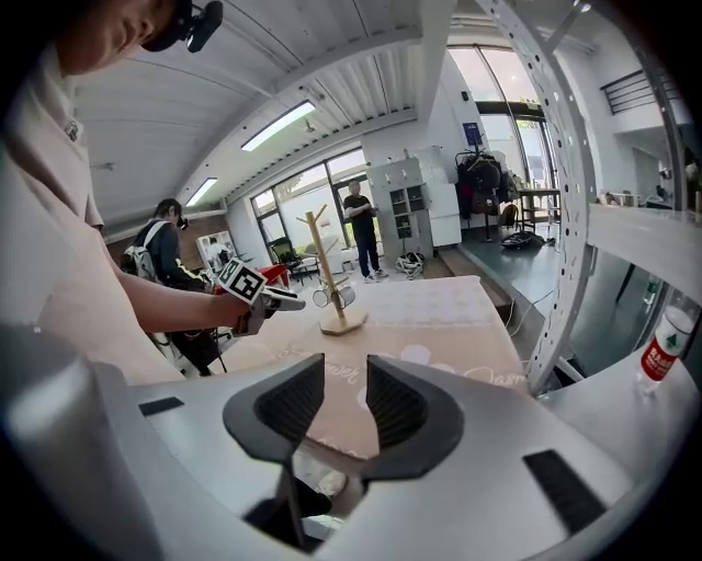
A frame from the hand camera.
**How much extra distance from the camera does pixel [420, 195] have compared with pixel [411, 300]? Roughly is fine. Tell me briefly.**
The gap is 2.0 m.

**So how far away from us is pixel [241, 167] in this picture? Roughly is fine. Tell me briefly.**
The depth is 2.9 m.

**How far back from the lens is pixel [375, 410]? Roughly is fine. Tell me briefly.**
Close to 0.1 m.

